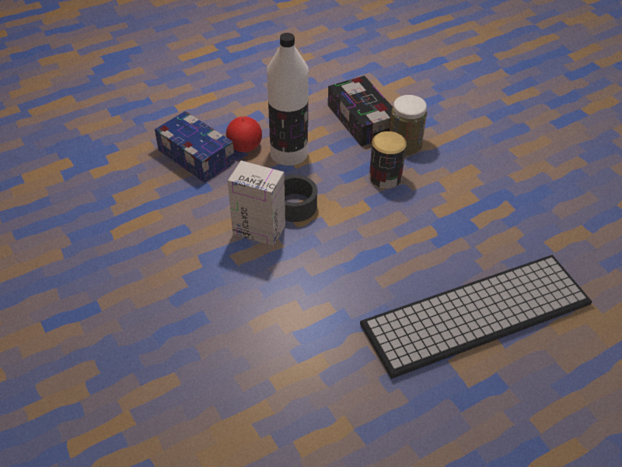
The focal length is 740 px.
Q1. Find the depth of the box at (360, 108). Measure in meters. Leave out the unit.
A1. 1.75

Q2. What's the distance to the keyboard at (473, 315) from the camera position (meters)? Leave out the unit.
A2. 1.40

Q3. Please tell me the depth of the can at (387, 159) as seen from the camera. Measure in meters. Leave out the unit.
A3. 1.59

Q4. What distance separates the spot at (325, 419) from the camera (meters)? Leave out the unit.
A4. 1.26

